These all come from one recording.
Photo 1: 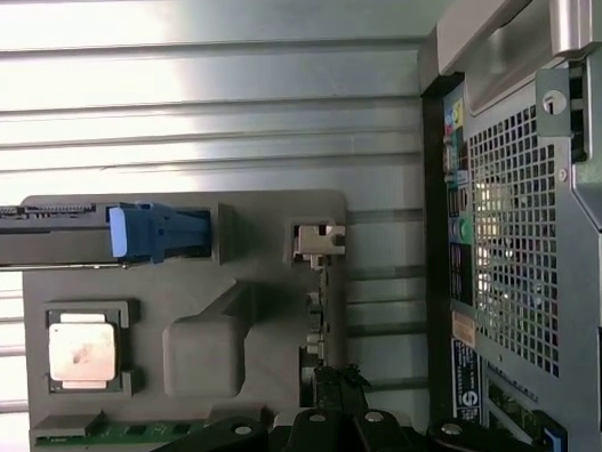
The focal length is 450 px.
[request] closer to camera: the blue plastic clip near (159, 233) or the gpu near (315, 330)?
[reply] the blue plastic clip
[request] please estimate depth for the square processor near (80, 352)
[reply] 11.5 inches
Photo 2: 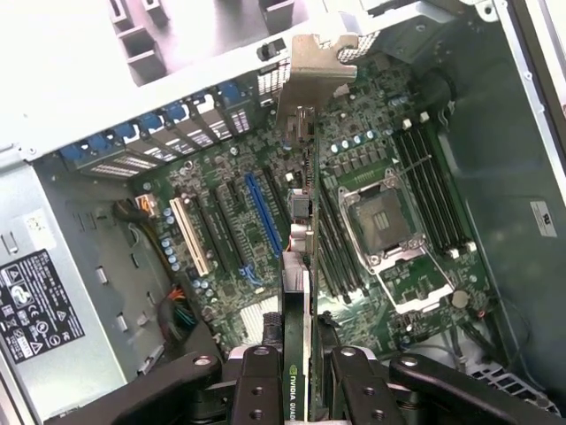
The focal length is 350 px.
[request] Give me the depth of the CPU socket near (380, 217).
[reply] 15.0 inches
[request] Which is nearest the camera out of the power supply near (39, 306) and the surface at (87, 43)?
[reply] the power supply near (39, 306)
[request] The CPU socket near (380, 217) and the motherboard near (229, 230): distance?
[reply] 6.5 inches
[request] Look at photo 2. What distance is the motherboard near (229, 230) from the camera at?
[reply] 14.6 inches
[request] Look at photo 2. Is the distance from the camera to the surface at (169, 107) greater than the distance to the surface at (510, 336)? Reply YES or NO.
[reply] NO
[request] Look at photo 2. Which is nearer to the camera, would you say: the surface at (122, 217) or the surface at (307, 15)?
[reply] the surface at (122, 217)
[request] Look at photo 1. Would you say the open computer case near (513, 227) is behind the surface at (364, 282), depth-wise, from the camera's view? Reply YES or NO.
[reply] NO
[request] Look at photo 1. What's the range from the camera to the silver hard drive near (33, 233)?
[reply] 6.2 inches
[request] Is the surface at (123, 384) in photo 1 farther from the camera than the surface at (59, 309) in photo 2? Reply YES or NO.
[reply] YES
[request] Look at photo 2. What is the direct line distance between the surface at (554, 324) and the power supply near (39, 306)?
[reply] 16.4 inches
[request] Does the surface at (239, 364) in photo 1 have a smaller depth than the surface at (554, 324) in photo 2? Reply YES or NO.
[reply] YES
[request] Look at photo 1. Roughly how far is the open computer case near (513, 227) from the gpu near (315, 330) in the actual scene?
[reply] 4.3 inches
